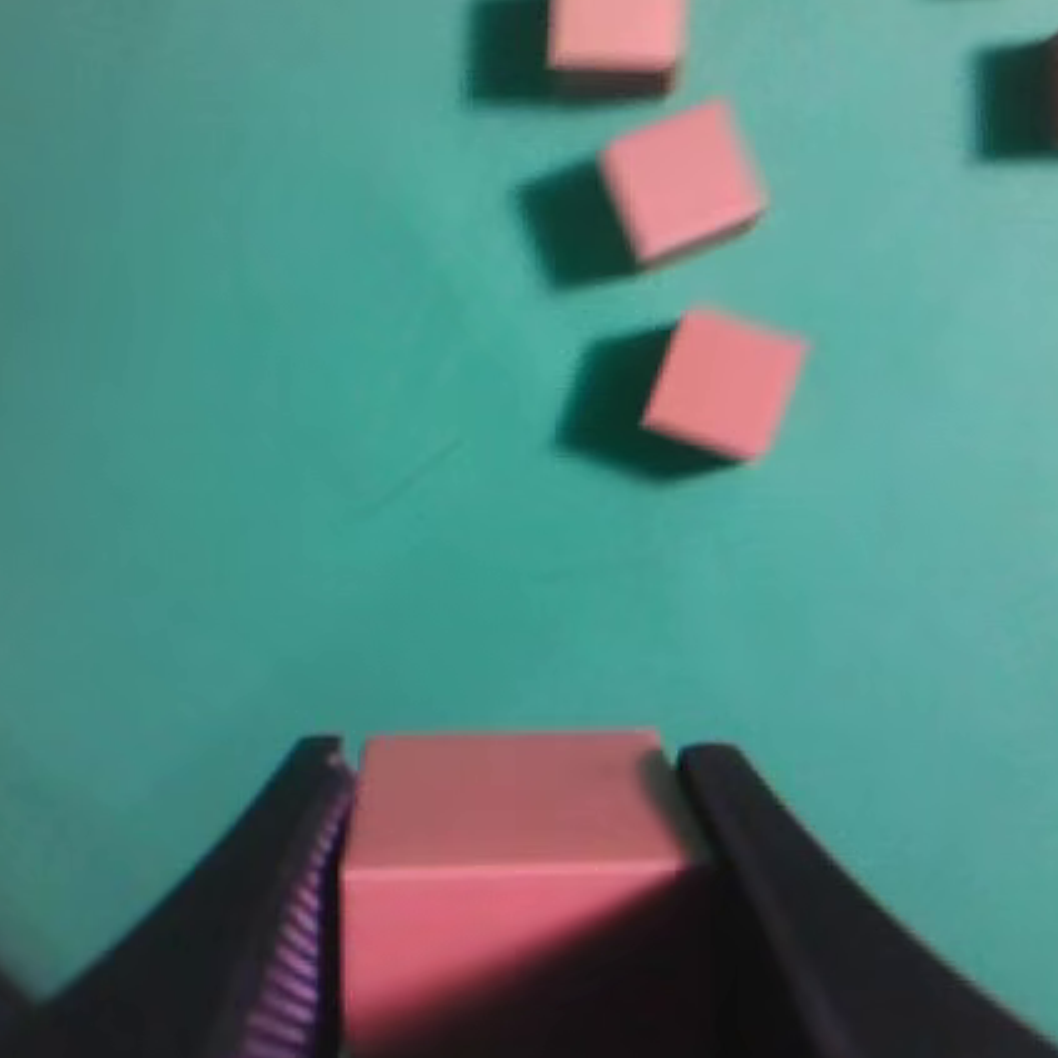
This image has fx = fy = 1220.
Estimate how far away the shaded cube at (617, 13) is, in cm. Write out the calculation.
True size: about 3.3 cm
Edges: (552, 10), (687, 17)
Apparent size = sqrt((687 - 552)^2 + (17 - 10)^2) = 135 px
Depth = focal length * true size / apparent size = 1220 * 3.3 / 135 = 29.8 cm
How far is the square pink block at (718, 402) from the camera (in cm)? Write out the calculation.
True size: about 3.1 cm
Edges: (703, 446), (747, 323)
Apparent size = sqrt((747 - 703)^2 + (446 - 323)^2) = 131 px
Depth = focal length * true size / apparent size = 1220 * 3.1 / 131 = 28.9 cm
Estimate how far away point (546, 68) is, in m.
0.330
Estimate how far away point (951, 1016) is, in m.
0.074
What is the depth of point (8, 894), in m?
0.340
